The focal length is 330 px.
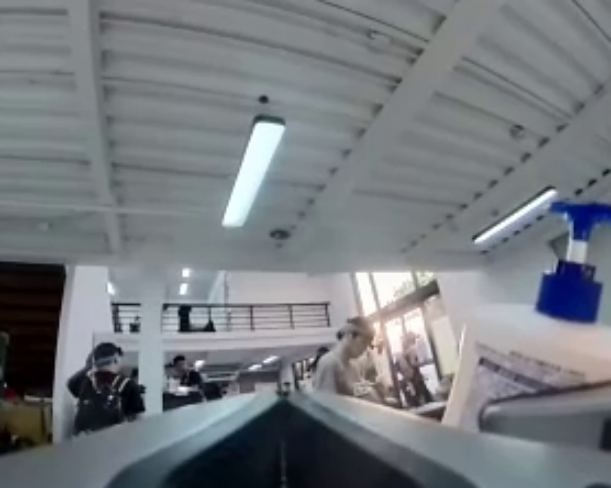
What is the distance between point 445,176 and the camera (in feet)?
10.311

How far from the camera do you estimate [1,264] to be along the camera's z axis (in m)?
2.960

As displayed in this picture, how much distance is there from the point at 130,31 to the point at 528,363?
2.000 metres

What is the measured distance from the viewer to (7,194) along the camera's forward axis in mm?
2264

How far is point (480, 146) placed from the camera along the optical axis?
276.6 centimetres

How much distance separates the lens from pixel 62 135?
6.246ft

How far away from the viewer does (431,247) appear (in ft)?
14.929

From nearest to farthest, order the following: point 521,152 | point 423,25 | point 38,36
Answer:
point 38,36, point 423,25, point 521,152

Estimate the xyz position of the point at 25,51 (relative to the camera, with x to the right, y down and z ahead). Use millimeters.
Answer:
(-1536, -1064, 1308)

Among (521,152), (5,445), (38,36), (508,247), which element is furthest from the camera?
(508,247)

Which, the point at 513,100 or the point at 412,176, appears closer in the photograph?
the point at 513,100

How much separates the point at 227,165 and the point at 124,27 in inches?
51.24

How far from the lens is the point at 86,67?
1.355 metres

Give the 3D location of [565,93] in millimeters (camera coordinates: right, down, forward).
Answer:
(2184, -1228, 2234)

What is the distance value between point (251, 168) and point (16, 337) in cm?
408.3

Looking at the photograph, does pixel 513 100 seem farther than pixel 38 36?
Yes

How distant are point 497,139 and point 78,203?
12.129 ft

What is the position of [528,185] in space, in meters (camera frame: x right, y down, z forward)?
(2.622, -0.665, 3.482)

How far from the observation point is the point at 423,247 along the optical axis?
4.486 meters

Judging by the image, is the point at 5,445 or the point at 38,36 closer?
the point at 38,36

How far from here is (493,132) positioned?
103.00 inches

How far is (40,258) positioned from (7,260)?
0.436 metres

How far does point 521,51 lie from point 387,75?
979mm
